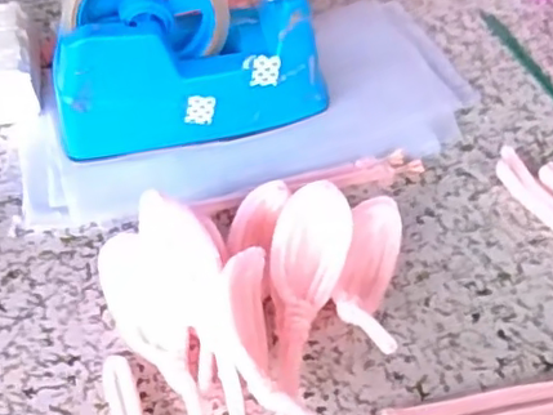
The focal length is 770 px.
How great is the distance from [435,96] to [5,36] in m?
0.268

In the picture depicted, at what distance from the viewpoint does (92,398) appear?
1.158 ft

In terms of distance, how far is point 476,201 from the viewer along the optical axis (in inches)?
16.75

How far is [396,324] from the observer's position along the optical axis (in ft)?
1.235

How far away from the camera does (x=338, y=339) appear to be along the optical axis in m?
0.372

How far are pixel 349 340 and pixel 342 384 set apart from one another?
24mm

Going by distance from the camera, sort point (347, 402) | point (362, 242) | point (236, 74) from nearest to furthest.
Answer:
point (347, 402)
point (362, 242)
point (236, 74)

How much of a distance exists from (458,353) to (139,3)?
24.4 cm

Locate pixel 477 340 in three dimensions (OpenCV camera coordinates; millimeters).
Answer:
(96, 64, 371)

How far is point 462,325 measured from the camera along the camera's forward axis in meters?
0.376

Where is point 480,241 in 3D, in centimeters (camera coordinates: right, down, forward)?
(10.6, 1.8, 40.9)

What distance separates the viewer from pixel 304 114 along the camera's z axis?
1.504 ft

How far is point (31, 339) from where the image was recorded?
1.225 feet

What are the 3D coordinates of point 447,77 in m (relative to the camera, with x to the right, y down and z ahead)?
(0.106, -0.080, 0.486)

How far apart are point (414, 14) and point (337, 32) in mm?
61

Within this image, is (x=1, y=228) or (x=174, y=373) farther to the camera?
(x=1, y=228)

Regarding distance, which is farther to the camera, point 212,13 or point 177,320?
point 212,13

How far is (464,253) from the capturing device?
40.3 cm

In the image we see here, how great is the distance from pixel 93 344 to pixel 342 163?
173mm

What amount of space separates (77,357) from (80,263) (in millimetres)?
57

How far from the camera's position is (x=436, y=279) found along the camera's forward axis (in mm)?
394

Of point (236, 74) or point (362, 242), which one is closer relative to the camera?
point (362, 242)

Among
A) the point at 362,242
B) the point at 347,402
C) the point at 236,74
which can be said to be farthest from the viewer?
the point at 236,74
